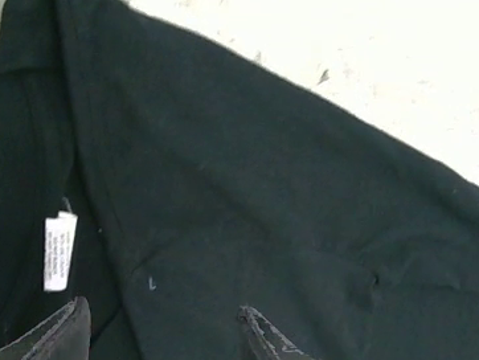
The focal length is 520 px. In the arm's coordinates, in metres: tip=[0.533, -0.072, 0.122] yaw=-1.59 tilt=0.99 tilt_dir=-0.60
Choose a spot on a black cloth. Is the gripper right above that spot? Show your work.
Black cloth: at (224, 191)
Spot straight below the gripper: (29, 276)
Offset right in the picture ≈ 0.113 m
Offset up in the picture ≈ 0.038 m
Picture right, in the arm's axes = (cos(yaw), sin(yaw)) = (cos(-1.59), sin(-1.59)) = (-0.019, -1.000)
Picture up, in the arm's axes = (-sin(yaw), cos(yaw)) = (1.000, -0.019)
Move = offset right × picture right + offset up × picture up = 0.113 × (-0.019, -1.000) + 0.038 × (1.000, -0.019) = (0.036, -0.114) m
Target = tip + move = (0.533, -0.072) + (0.036, -0.114) = (0.569, -0.186) m
Length of the move = √(0.036² + (-0.114)²) = 0.120 m
Lined up (within 0.02 m)? 0.120 ≥ 0.02, so no
